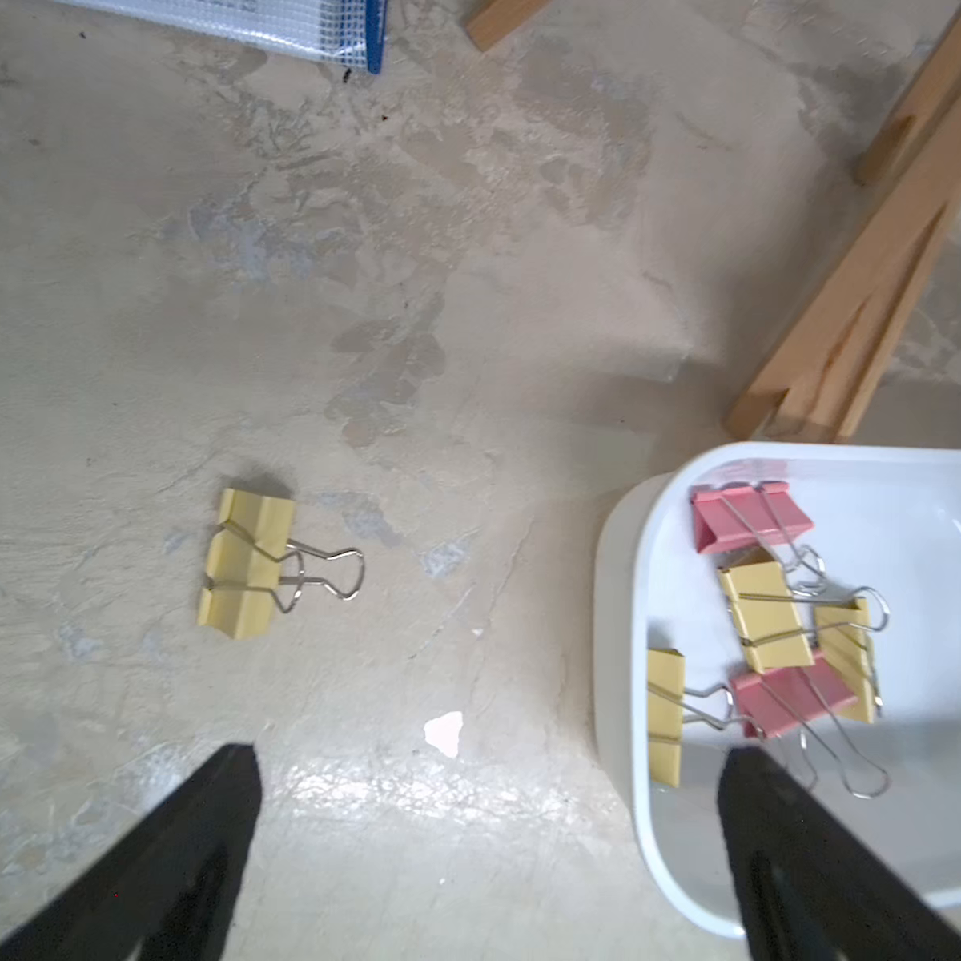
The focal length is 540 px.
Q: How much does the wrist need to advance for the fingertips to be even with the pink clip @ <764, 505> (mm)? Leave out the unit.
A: 158
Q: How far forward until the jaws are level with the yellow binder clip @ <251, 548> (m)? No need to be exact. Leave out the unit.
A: 0.10
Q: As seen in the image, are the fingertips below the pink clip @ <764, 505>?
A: Yes
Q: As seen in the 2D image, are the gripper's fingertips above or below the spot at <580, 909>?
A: Above
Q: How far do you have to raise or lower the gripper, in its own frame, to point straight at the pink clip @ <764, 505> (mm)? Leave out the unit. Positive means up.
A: -43
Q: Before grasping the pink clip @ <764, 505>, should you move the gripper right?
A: Yes
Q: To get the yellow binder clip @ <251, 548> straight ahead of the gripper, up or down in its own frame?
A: down
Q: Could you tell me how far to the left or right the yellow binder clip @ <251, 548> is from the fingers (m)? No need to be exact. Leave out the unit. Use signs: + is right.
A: -0.09
